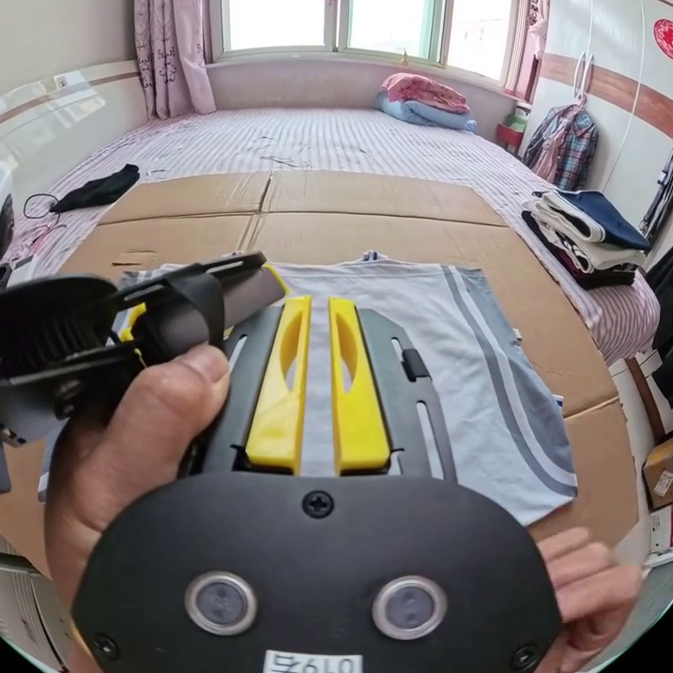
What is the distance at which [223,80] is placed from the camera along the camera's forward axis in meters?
1.555

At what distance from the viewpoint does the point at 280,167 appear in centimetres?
95.7

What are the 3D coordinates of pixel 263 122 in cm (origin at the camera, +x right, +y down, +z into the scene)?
(-52.2, -155.0, 146.4)

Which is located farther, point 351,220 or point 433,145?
point 433,145

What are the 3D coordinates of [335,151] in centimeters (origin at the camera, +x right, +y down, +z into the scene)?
(0.8, -91.1, 110.1)

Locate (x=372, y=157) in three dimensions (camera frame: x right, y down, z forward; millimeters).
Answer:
(187, -855, 1078)

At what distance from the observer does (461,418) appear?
364mm

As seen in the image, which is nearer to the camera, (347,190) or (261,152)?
(347,190)

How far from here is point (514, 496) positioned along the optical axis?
11.82 inches

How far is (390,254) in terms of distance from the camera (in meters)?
0.596

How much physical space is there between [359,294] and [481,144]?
2.128 m

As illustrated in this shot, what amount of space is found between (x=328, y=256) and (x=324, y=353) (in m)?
0.263

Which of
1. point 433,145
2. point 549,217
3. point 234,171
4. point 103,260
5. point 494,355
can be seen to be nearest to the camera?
point 494,355

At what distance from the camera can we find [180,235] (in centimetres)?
59.3

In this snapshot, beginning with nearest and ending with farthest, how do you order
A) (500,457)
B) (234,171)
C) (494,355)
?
(500,457)
(494,355)
(234,171)

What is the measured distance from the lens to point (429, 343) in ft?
1.455

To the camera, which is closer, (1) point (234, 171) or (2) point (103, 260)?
(2) point (103, 260)

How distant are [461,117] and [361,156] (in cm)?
152.8

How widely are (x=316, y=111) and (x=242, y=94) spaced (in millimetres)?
809

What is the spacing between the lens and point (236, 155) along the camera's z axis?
103.4cm

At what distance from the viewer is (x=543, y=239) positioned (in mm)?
752

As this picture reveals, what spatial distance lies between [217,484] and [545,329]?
0.659 meters

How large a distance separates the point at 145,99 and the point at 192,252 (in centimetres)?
252.0
